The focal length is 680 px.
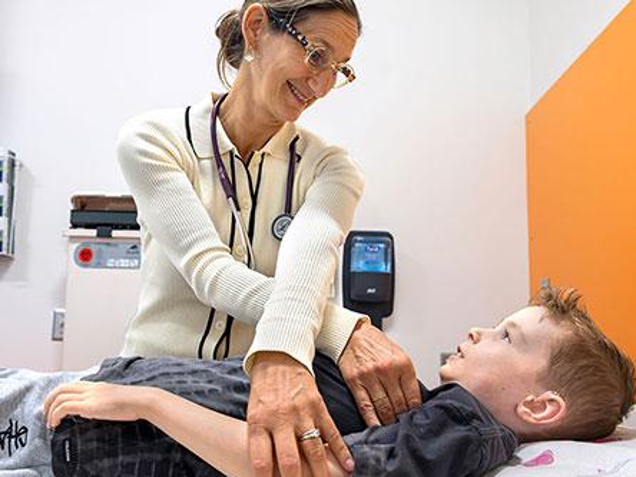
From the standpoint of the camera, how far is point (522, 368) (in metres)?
1.15

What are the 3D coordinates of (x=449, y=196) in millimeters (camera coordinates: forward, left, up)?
(2879, -549, 174)

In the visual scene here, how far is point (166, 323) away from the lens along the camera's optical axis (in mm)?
1254

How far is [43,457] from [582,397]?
0.85 metres

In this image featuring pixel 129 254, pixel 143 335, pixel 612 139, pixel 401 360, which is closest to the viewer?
pixel 401 360

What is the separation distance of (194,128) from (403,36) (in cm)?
185

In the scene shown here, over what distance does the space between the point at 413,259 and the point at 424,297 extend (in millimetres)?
161

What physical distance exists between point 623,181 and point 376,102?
1.21 meters

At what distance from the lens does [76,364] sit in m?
2.56

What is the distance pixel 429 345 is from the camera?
110 inches

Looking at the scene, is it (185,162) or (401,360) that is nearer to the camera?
(401,360)

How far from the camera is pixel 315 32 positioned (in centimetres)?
126

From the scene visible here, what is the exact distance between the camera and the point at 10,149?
9.43 feet

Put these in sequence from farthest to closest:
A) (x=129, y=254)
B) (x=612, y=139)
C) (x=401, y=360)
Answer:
(x=129, y=254), (x=612, y=139), (x=401, y=360)

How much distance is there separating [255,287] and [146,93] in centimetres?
206

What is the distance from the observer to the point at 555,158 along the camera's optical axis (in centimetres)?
256

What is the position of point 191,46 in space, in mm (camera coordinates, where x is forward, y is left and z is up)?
(2955, 555, 840)

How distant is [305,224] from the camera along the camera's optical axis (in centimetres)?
121

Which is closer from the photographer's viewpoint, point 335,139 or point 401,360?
point 401,360

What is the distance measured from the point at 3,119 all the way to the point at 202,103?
1.88 metres

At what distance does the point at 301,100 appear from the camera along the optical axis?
4.36 feet

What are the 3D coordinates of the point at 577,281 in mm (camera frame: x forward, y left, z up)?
(2304, -866, -144)
